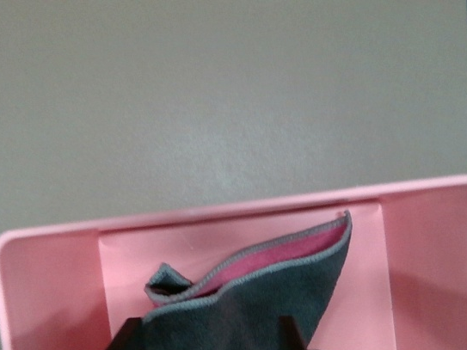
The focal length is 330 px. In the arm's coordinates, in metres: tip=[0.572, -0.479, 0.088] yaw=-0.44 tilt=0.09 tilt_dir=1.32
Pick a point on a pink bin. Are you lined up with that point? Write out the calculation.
Pink bin: pixel (417, 307)
Where the gripper would land: (215, 308)
Gap right in the image ≈ 0.134 m
Gap up in the image ≈ -0.011 m
Image right, in the arm's axes = (cos(yaw), sin(yaw)) = (cos(-0.44), sin(-0.44)) = (0.905, -0.426)
Image up, in the arm's axes = (-sin(yaw), cos(yaw)) = (0.426, 0.905)
Move = gap right × image right + gap up × image up = 0.134 × (0.905, -0.426) + (-0.011) × (0.426, 0.905) = (0.117, -0.067) m
New position = tip + move = (0.572, -0.479) + (0.117, -0.067) = (0.689, -0.546) m
Length of the move = √(0.117² + (-0.067)²) = 0.135 m
Lined up (within 0.02 m)? 0.135 ≥ 0.02, so no
